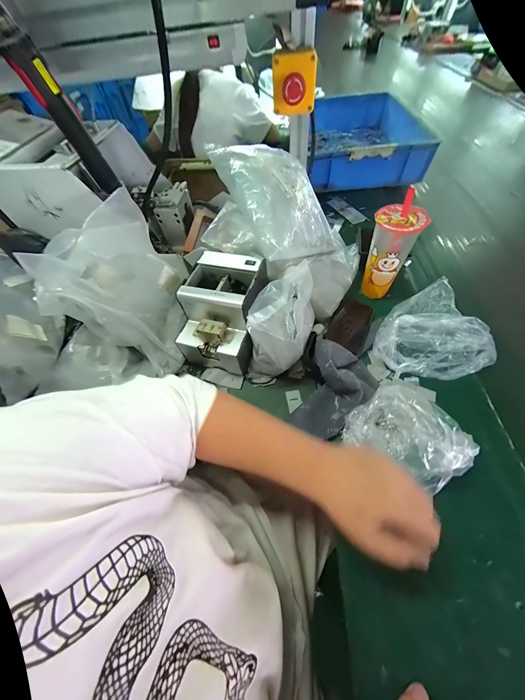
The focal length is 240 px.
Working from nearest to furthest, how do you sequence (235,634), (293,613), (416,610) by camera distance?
(235,634) < (416,610) < (293,613)

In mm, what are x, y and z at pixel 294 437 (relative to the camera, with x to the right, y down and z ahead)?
(43, 118, 323)

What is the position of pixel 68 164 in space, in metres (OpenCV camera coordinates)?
(-0.334, -0.319, 0.415)

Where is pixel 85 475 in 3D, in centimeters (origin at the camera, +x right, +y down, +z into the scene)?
(-11.7, 8.3, 15.9)

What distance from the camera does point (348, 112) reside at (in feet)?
3.513

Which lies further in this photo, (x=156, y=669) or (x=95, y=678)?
(x=156, y=669)

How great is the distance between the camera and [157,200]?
19.44 inches

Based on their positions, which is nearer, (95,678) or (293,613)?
(95,678)

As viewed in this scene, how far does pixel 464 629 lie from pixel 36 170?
0.865 metres

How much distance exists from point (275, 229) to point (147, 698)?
20.79 inches

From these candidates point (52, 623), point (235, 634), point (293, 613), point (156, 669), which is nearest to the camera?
point (52, 623)

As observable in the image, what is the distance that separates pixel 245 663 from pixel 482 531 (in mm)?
346

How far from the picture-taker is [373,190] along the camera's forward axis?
33.06 inches

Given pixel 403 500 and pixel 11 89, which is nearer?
pixel 403 500

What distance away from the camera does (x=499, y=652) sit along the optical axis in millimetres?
269

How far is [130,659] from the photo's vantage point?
0.456ft

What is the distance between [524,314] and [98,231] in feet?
3.517

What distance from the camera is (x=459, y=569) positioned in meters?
0.305

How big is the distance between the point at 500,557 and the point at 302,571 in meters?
0.288

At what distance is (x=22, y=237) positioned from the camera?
49.1 cm

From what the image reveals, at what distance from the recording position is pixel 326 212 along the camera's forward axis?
0.781m

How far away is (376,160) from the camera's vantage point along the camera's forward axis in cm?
75.6

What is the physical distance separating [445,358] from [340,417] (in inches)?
8.92
